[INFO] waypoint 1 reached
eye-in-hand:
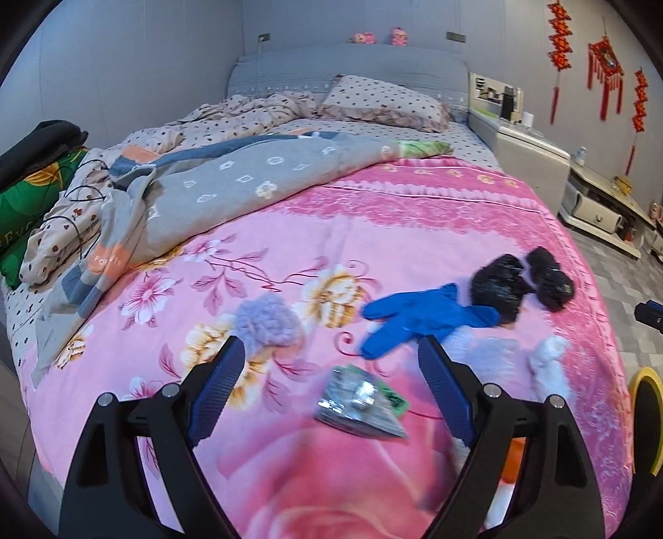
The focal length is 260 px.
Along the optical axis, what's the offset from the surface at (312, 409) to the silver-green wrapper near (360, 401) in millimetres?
-30 mm
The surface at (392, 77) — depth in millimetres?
1424 mm
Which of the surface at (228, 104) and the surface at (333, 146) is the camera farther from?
the surface at (228, 104)
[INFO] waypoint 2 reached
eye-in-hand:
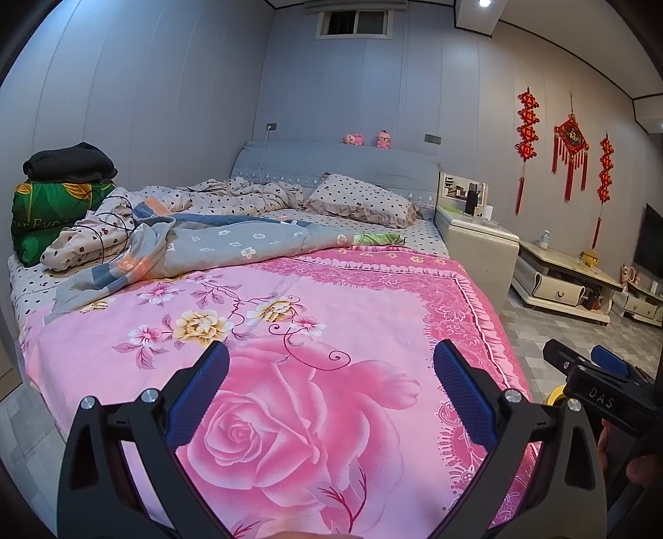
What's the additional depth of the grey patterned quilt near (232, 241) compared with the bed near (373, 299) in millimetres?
224 mm
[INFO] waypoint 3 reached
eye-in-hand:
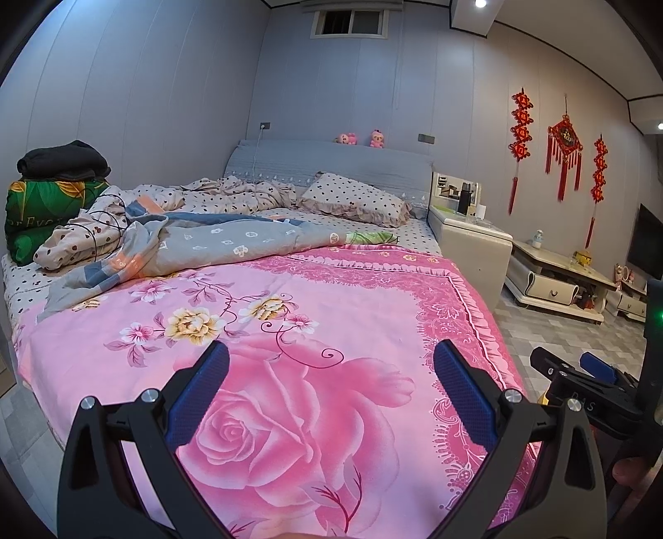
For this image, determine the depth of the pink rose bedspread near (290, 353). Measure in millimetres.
369 mm
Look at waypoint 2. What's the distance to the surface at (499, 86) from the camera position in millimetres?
1657 mm
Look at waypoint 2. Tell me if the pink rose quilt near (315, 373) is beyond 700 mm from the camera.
no
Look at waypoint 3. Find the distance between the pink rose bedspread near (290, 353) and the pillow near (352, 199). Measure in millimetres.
1566 mm
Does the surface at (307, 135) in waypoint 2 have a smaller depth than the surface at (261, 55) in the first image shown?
no
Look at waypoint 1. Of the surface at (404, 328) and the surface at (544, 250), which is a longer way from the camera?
the surface at (544, 250)
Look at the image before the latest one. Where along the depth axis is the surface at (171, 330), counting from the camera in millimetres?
363 mm
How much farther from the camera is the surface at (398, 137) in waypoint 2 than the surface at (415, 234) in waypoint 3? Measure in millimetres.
760 mm
